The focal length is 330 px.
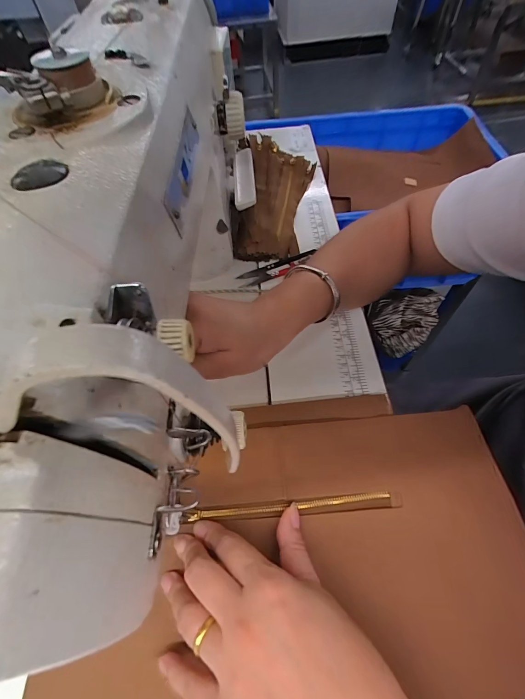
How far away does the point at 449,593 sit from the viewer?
23.7 centimetres

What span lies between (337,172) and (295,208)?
26.0cm

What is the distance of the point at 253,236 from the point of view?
410mm

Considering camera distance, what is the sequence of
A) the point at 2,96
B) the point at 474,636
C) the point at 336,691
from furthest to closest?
the point at 2,96
the point at 474,636
the point at 336,691

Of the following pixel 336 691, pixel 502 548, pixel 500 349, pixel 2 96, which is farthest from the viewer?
pixel 500 349

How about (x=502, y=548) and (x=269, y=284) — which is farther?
(x=269, y=284)

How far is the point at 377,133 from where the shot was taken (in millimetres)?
767

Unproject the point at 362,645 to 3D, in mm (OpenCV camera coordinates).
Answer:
(56, 165, 184)

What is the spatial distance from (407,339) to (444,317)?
0.543 feet

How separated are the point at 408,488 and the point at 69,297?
27.3 cm

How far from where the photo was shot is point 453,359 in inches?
42.46

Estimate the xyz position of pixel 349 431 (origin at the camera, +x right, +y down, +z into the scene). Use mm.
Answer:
(77, 72, 291)

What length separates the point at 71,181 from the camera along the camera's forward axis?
0.129 metres

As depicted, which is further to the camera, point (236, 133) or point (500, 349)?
point (500, 349)

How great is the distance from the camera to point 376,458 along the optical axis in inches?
10.99

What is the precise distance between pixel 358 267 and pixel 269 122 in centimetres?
65.6

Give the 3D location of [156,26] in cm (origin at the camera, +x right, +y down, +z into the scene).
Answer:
(-7.9, -24.1, 24.6)

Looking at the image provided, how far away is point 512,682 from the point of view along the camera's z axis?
0.693 feet

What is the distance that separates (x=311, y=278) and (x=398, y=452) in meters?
0.168

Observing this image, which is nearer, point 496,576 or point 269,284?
point 496,576

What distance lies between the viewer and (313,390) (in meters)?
0.320

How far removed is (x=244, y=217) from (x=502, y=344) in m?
1.011

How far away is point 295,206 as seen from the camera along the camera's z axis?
460 millimetres
